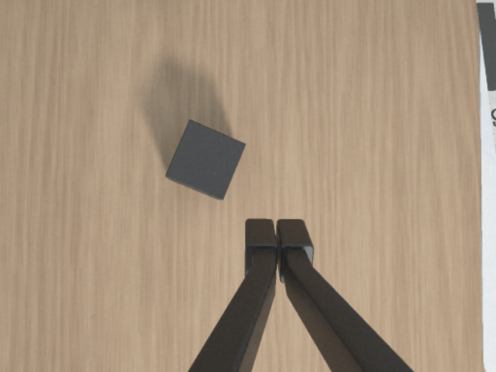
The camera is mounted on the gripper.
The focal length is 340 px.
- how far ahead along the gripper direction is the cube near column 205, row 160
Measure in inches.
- About 2.7 inches
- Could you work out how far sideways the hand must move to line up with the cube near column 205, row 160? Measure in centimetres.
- Left: 3.1 centimetres
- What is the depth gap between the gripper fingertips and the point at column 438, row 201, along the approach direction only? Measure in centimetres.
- About 11.5 centimetres
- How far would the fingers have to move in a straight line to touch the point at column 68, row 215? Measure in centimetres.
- About 13.9 centimetres
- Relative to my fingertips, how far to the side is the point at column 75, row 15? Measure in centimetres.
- Left: 11.1 centimetres
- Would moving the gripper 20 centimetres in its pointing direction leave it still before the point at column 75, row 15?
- No
